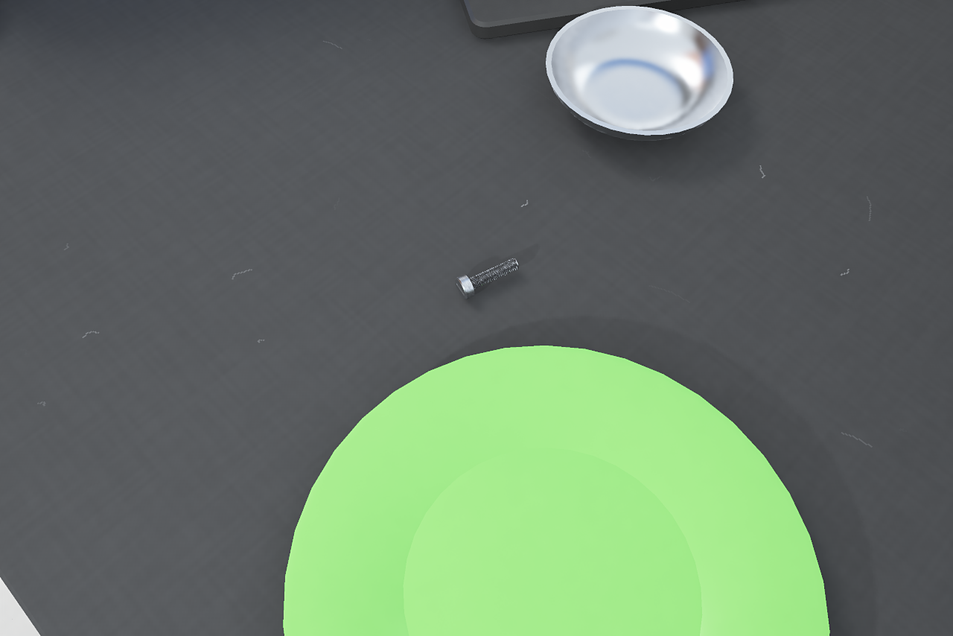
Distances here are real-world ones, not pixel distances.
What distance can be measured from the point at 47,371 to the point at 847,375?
0.36m

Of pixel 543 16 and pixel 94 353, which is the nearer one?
pixel 94 353

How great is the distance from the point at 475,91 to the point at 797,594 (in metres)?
0.30

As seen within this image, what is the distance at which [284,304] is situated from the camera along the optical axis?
38.8cm

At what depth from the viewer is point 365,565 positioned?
12.38 inches

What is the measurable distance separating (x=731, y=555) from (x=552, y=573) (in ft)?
0.23

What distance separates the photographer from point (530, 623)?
0.31 meters

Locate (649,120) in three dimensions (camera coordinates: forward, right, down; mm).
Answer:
(449, 95, -108)

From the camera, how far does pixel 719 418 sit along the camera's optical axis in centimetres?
34.3

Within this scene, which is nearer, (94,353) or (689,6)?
(94,353)

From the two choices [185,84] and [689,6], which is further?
[689,6]

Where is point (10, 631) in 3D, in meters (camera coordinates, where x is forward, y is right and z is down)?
(1.141, -0.646, 0.435)

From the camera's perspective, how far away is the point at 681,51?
46.8 centimetres

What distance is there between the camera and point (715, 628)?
308mm

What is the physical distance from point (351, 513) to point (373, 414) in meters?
0.04

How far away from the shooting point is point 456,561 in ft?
1.05

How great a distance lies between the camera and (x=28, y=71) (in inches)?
18.42
